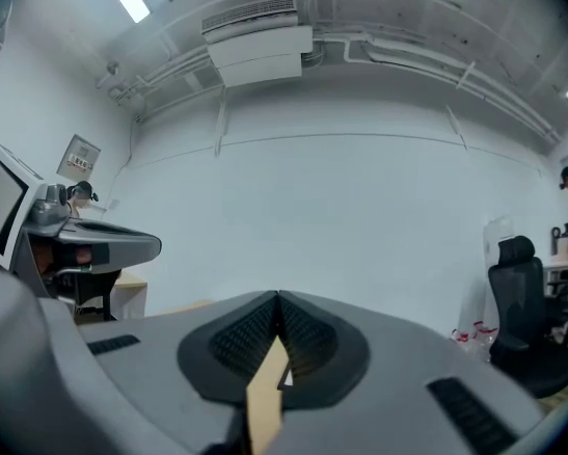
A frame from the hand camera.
(1) the spot at (143, 170) vs the spot at (238, 71), which is further away
Solution: The farther one is the spot at (143, 170).
(2) What's the as-the-crow-flies distance from the spot at (143, 170) to the spot at (223, 237) in inches?
Solution: 55.4in
(3) Tell me the distance from the viewpoint to the spot at (223, 237). Answer in inches.
Solution: 40.8in or so.
(4) Estimate the camera's range to the spot at (258, 76). Answer in inches.
Solution: 41.9in from the camera.
(5) From where the camera stands, is the spot at (342, 201) or the spot at (182, 161) closer?
Solution: The closer one is the spot at (342, 201).
(6) How far into the scene is the spot at (266, 187), counting from the camera in inches?
Solution: 41.9in, roughly.
